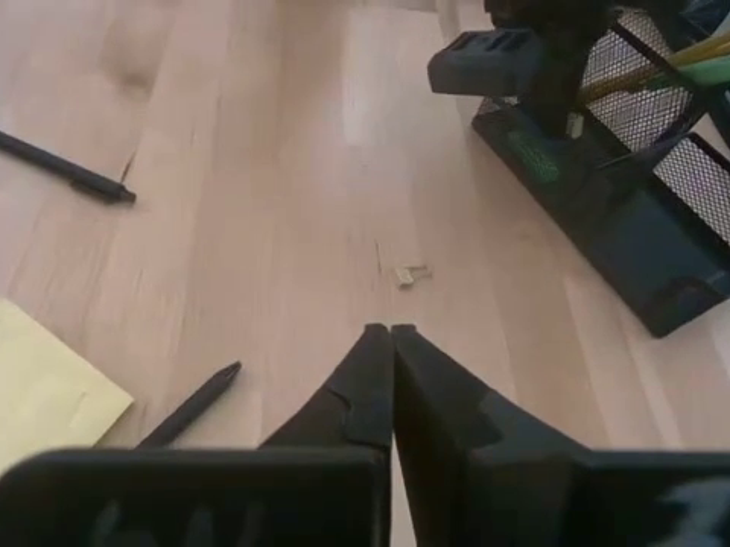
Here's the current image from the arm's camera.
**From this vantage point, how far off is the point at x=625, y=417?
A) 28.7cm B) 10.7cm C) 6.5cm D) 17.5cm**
A

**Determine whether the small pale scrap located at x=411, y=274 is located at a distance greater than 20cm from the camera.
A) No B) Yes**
B

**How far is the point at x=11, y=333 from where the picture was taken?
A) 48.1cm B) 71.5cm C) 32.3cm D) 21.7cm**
D

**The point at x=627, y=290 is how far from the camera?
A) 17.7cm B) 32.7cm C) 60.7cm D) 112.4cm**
B

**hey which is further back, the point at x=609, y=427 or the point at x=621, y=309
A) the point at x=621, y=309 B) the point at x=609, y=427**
A

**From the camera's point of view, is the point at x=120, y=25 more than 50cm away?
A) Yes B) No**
B

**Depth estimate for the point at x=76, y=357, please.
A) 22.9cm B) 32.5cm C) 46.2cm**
A

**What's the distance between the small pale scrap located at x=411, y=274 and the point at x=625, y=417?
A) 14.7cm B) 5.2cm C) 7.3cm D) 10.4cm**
A

